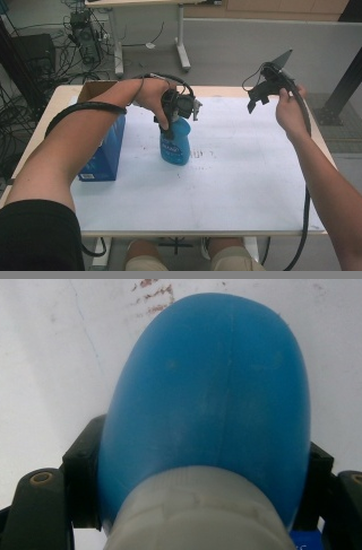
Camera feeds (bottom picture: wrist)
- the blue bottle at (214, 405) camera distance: 6.8 centimetres
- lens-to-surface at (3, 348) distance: 21.1 centimetres
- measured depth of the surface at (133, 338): 21.1 centimetres
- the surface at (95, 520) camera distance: 7.6 centimetres
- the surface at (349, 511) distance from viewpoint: 6.4 centimetres
